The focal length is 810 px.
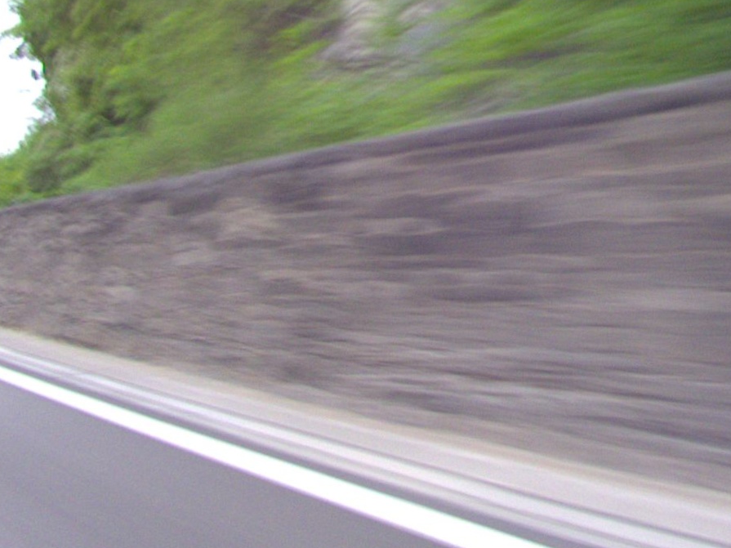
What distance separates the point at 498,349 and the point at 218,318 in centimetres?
464

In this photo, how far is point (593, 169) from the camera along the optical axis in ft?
18.0

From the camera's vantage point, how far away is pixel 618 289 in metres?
5.25

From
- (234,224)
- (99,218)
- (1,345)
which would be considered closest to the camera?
(234,224)

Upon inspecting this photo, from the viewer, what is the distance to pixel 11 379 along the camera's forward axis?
11.9 metres

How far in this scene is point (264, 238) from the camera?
30.6 ft

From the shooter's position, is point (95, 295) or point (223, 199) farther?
point (95, 295)

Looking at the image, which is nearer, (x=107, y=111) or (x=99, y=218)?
(x=99, y=218)

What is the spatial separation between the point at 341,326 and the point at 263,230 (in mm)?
1935

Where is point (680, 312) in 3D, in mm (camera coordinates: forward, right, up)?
(4869, 1971, -239)

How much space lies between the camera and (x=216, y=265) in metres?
10.2

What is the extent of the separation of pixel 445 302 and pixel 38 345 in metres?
11.1

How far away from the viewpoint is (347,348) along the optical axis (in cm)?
778

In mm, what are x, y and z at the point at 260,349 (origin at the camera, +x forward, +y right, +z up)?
(9194, -1077, -787)

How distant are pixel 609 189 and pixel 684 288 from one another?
88cm

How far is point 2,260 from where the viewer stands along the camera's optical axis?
1954cm

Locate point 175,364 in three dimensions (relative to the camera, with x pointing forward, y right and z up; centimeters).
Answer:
(1123, -239, -114)

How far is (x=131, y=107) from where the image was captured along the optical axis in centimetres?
3000

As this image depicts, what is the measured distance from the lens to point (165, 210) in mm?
11556

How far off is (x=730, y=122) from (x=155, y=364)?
8.72 metres

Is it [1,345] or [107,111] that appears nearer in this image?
[1,345]

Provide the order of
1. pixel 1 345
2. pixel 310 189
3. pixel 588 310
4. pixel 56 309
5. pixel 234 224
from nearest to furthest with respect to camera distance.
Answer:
1. pixel 588 310
2. pixel 310 189
3. pixel 234 224
4. pixel 56 309
5. pixel 1 345

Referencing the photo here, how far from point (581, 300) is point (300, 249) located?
3757mm
